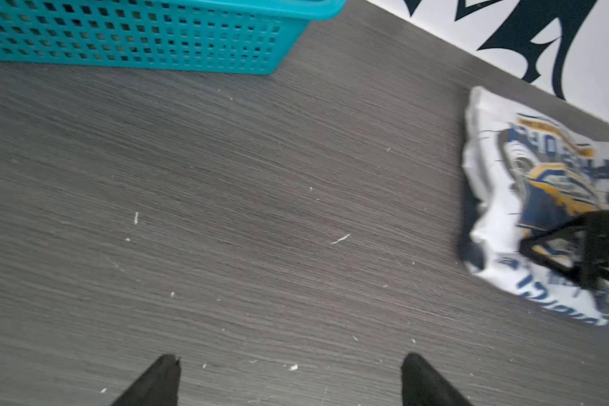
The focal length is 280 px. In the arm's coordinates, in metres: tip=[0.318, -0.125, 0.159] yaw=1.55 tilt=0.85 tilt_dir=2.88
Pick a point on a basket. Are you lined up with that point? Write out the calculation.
Basket: at (195, 22)
Where the gripper would land if lowered straight down: (231, 346)
Gap right in the image ≈ -0.052 m
Gap up in the image ≈ 0.226 m
Image right, in the arm's axes = (cos(yaw), sin(yaw)) = (cos(1.55), sin(1.55)) = (0.021, 1.000)
Image up, in the arm's axes = (-sin(yaw), cos(yaw)) = (-1.000, 0.021)
Move = gap right × image right + gap up × image up = -0.052 × (0.021, 1.000) + 0.226 × (-1.000, 0.021) = (-0.227, -0.047) m
New position = tip + move = (0.318, -0.125) + (-0.227, -0.047) = (0.091, -0.172) m
Length of the move = √((-0.227)² + (-0.047)²) = 0.232 m
Lined up (within 0.02 m)? 0.232 ≥ 0.02, so no
